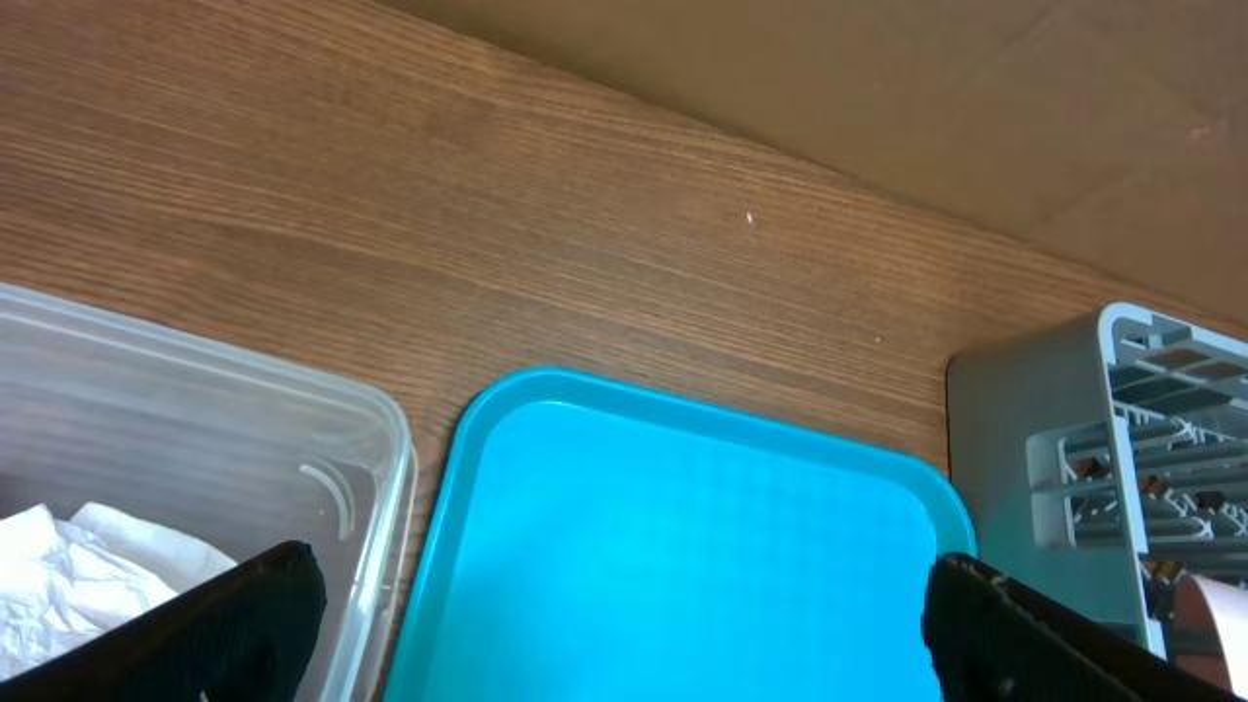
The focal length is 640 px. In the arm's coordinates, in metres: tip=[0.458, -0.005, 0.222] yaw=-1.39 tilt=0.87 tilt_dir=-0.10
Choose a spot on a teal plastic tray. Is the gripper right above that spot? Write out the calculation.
Teal plastic tray: at (683, 546)
Going straight down, the gripper lands at: (473, 588)
Gap right in the image: about 0.106 m
Gap up in the image: about 0.021 m
Image right, in the arm's axes = (cos(yaw), sin(yaw)) = (cos(-1.39), sin(-1.39)) = (0.180, -0.984)
Image up, in the arm's axes = (-sin(yaw), cos(yaw)) = (0.984, 0.180)
Move = gap right * image right + gap up * image up = 0.106 * (0.180, -0.984) + 0.021 * (0.984, 0.180) = (0.040, -0.101) m
New position = tip + move = (0.458, -0.005) + (0.040, -0.101) = (0.498, -0.106) m
Length of the move = sqrt(0.040^2 + (-0.101)^2) = 0.109 m
Lined up (within 0.02 m)? 0.109 >= 0.02, so no
